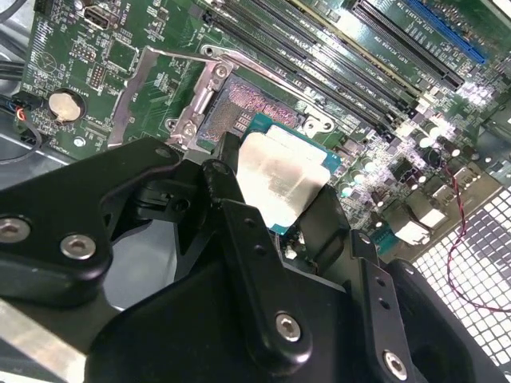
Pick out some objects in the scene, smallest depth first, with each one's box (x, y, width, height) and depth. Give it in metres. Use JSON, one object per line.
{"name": "red wire", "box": [16, 107, 10, 14], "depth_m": 0.198}
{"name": "green motherboard", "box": [22, 0, 489, 247], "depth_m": 0.208}

